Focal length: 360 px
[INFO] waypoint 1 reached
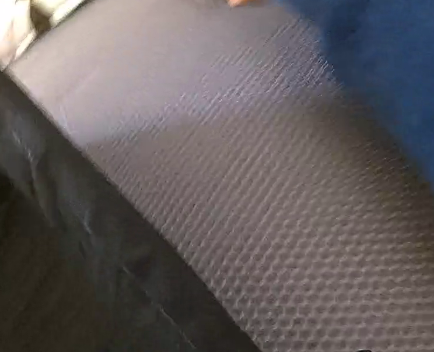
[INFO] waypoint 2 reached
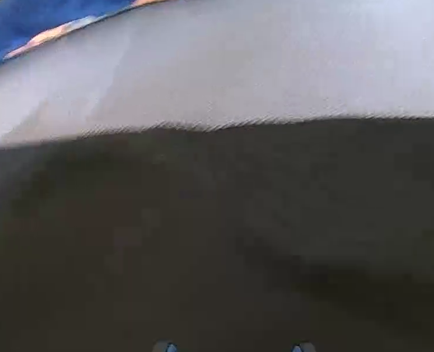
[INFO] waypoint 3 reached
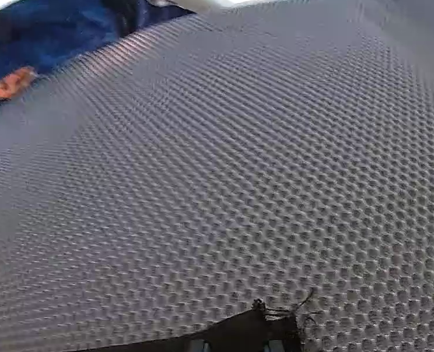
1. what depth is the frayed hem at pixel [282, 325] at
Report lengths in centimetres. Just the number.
13.4
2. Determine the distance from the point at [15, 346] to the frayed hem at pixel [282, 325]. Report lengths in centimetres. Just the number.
14.3
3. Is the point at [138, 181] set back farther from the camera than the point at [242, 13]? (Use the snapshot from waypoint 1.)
no
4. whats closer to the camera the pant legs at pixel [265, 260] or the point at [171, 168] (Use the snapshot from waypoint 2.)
pant legs at pixel [265, 260]
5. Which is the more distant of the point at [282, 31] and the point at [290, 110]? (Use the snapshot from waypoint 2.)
point at [282, 31]
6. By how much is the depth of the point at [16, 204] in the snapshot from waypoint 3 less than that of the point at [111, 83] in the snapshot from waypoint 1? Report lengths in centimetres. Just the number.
3.8
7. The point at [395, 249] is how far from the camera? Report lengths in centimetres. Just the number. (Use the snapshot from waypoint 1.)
12.9
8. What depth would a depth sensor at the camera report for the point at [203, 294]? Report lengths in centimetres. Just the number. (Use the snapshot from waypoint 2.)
18.4
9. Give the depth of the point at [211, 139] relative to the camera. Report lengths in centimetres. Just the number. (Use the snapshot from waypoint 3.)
22.5
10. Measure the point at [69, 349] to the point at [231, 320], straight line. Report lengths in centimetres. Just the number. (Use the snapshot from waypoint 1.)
8.6
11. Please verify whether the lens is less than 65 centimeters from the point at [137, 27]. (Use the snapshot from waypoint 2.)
yes
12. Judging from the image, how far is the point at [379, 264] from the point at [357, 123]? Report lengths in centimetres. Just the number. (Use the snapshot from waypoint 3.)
9.7
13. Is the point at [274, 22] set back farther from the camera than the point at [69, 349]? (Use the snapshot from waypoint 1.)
yes
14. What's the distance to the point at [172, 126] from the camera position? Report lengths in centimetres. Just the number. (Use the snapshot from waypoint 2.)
27.7
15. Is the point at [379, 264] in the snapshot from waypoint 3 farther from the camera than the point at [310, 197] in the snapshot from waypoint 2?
no
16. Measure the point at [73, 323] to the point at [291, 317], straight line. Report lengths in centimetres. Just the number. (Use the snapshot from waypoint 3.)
10.7
